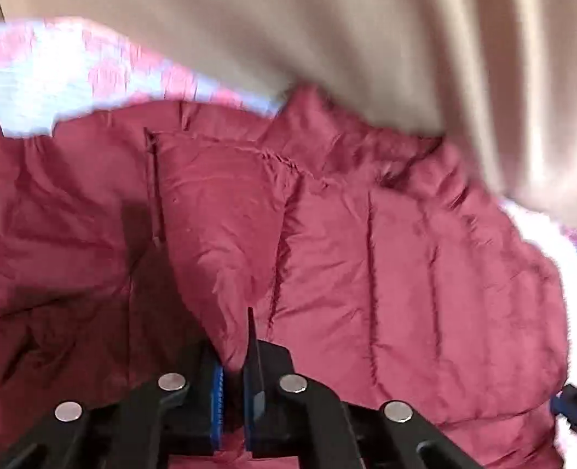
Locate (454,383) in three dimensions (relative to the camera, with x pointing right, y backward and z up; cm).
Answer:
(13.3, -22.0, -11.3)

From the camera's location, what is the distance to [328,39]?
0.800ft

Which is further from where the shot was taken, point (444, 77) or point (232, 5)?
point (444, 77)

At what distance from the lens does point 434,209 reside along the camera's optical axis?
29.9 cm

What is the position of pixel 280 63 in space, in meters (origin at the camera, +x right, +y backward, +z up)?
(-0.003, -0.267, 0.148)

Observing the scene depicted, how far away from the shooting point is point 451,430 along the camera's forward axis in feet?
0.662

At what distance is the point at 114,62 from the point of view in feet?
0.704

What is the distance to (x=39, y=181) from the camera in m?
0.157

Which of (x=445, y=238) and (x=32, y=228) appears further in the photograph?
(x=445, y=238)

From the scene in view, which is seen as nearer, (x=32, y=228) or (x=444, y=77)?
(x=32, y=228)

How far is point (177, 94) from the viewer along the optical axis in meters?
0.249

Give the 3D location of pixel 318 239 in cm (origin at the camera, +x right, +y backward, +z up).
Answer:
(2.1, -22.9, -0.3)

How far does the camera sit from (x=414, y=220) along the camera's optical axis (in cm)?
28.7

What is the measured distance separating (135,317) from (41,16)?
272mm

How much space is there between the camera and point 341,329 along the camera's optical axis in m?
0.205

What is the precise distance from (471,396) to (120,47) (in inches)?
15.74

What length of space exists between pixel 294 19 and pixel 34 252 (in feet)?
0.807

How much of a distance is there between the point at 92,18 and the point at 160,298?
0.792 ft

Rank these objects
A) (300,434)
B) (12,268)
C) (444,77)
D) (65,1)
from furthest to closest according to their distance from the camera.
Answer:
(444,77) → (65,1) → (12,268) → (300,434)

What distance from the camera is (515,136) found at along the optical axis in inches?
12.65

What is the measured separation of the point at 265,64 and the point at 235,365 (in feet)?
0.841

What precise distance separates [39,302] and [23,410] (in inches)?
2.32

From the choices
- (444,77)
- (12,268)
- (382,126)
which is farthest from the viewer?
(382,126)
